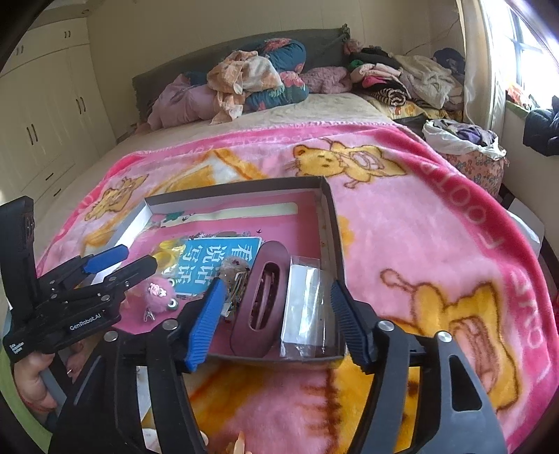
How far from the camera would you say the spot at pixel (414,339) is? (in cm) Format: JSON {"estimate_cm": 6.6}
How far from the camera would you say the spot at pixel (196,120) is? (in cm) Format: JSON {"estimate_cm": 110.4}
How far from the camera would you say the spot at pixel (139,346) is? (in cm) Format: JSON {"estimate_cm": 6.1}
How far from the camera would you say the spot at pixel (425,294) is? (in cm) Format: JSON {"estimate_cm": 16.2}
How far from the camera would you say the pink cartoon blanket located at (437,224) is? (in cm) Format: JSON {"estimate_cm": 22.4}
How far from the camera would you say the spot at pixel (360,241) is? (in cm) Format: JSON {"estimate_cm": 22.7}
